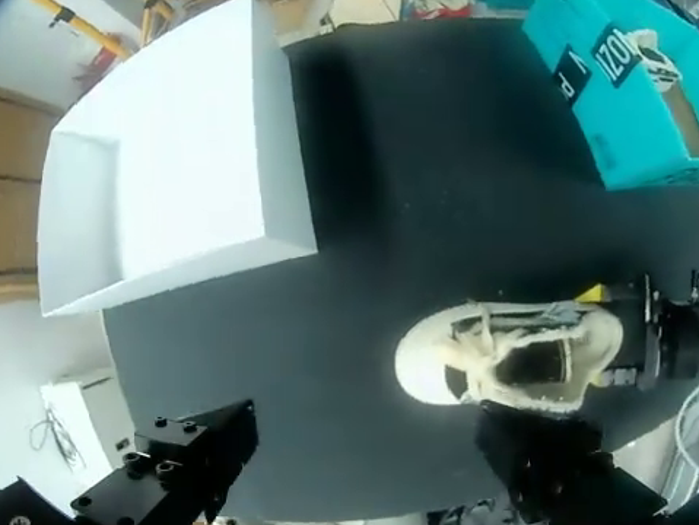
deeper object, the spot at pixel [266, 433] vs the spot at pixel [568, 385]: The spot at pixel [266, 433].
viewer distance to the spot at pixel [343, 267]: 33.8 cm.
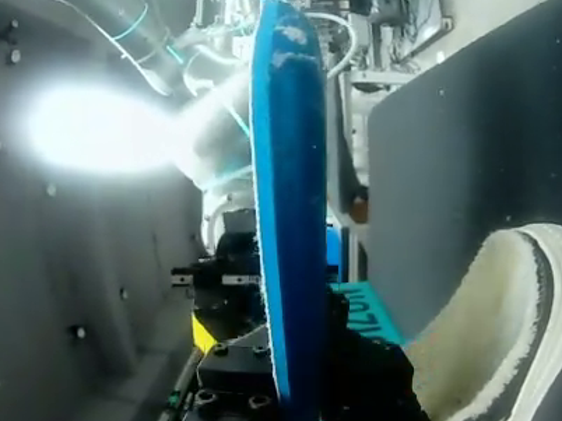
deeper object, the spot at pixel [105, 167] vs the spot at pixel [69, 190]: The spot at pixel [105, 167].
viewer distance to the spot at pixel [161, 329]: 405.9 cm.
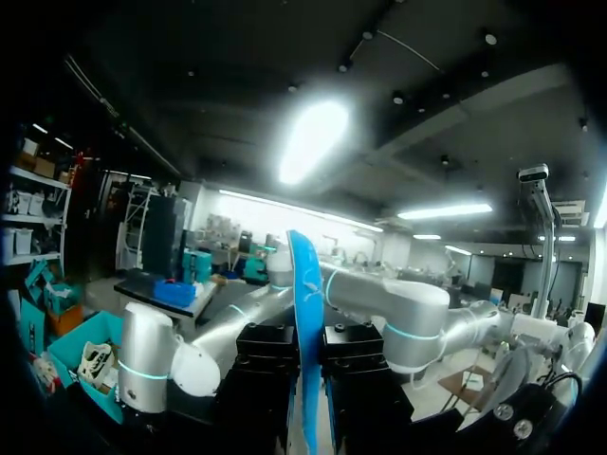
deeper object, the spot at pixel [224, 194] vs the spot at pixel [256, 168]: The spot at pixel [224, 194].
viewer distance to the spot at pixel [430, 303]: 30.2 cm.
